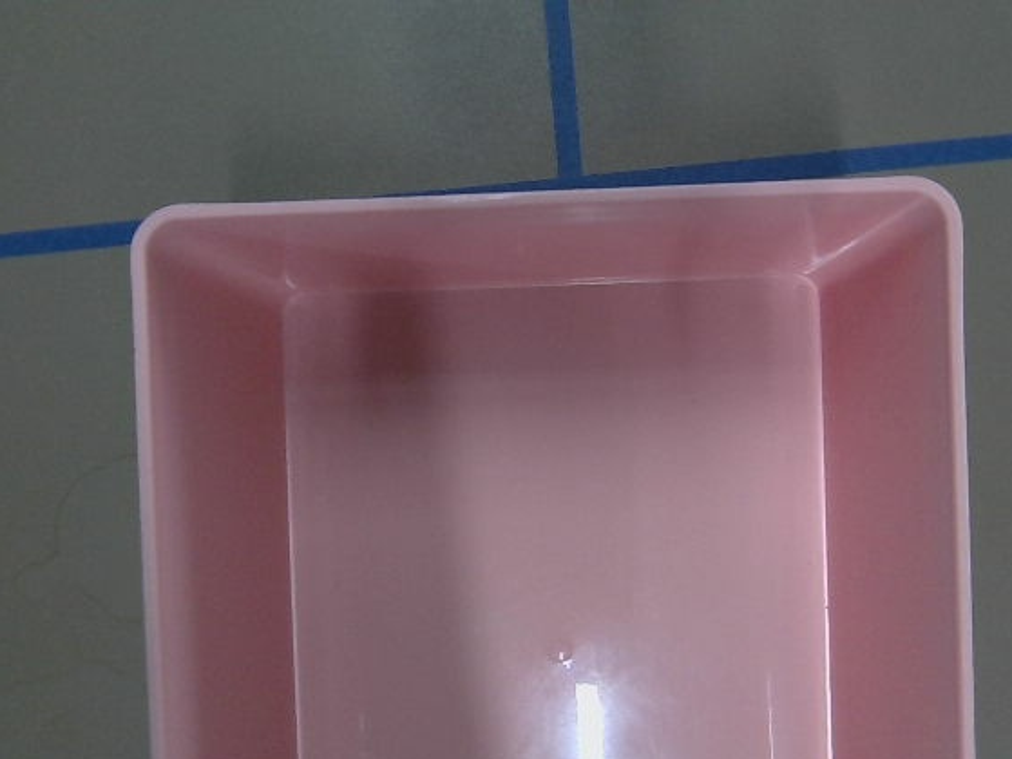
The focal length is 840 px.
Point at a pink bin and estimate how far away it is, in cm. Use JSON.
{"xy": [553, 502], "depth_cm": 35.1}
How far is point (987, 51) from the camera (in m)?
0.345
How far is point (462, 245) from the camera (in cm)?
29.0
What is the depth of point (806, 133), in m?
0.348
